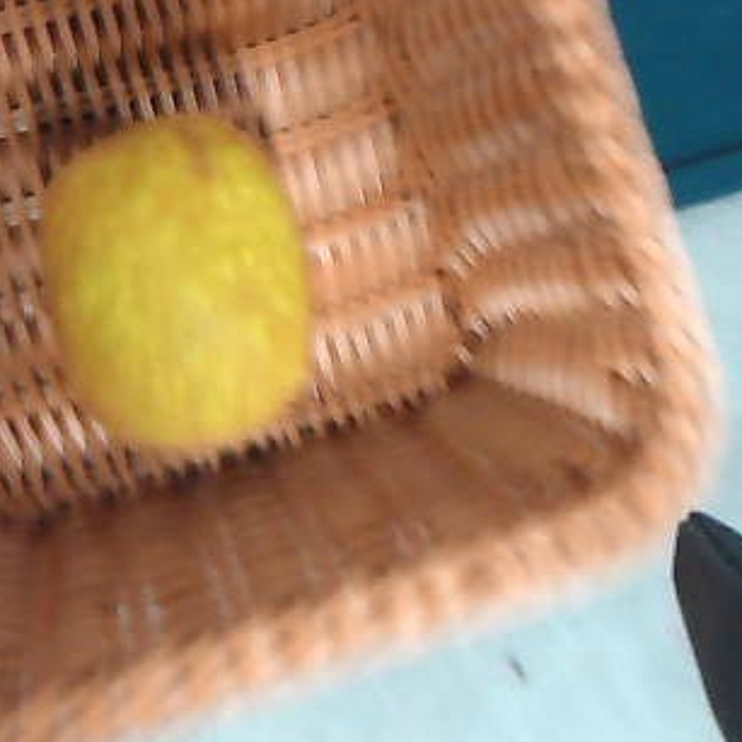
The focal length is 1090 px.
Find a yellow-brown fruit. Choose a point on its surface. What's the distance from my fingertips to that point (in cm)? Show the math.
Where the fingertips would meet: pixel (283, 550), depth ≈ 12.3 cm
Yellow-brown fruit: pixel (180, 283), depth ≈ 22.3 cm
Ahead = object depth − fingertip depth = 22.3 − 12.3 = 10.0 cm
Right of the fingertips ≈ -2.0 cm
Down from the fingertips ≈ -3.0 cm
Distance = √(ahead² + right² + down²) = √(10.0² + (-2.0)² + (-3.0)²) = 10.6 cm
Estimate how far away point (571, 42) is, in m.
0.226
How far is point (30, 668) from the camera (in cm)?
21.7
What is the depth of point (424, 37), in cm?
25.5
